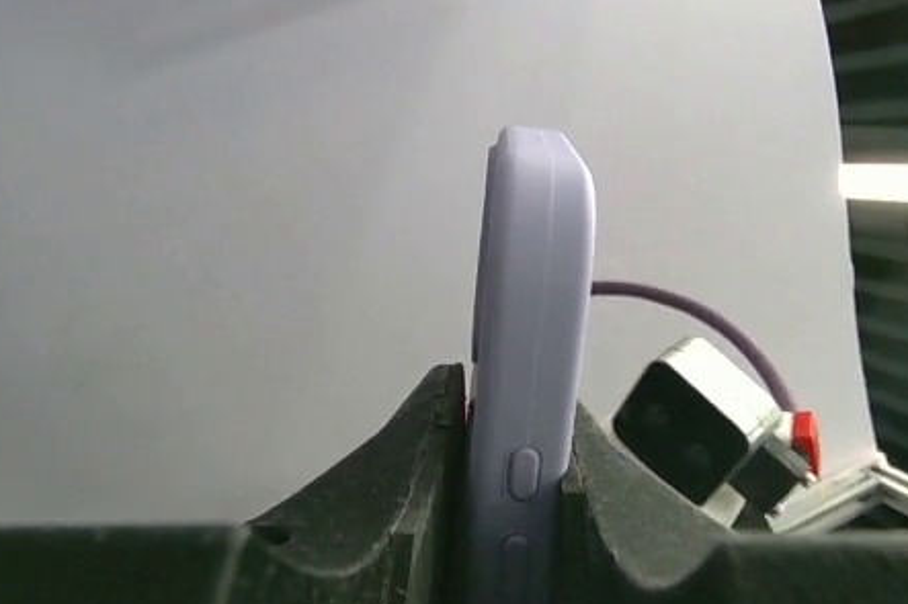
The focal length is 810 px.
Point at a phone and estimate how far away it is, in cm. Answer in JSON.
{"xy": [538, 211], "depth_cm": 9.6}
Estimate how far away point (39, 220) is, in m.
0.66
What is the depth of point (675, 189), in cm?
79.6
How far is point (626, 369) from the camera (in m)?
0.83
